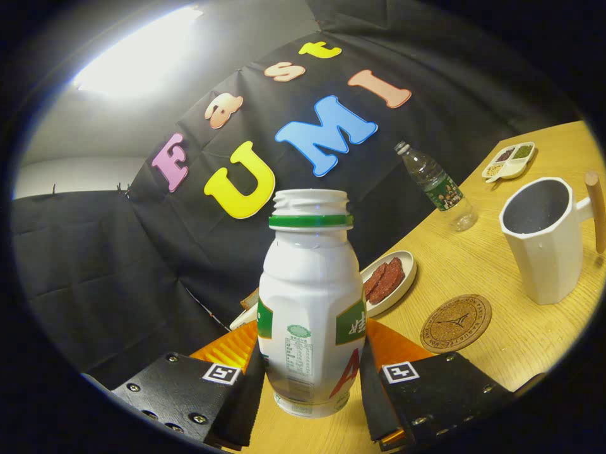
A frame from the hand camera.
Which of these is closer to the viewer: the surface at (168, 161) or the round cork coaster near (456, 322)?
round cork coaster near (456, 322)

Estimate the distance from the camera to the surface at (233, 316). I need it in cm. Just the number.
82.4

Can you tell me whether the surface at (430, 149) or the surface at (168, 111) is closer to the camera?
surface at (430, 149)

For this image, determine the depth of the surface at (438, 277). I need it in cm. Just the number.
23.7

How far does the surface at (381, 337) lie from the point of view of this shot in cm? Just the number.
9.5

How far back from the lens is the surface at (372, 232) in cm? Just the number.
72.5

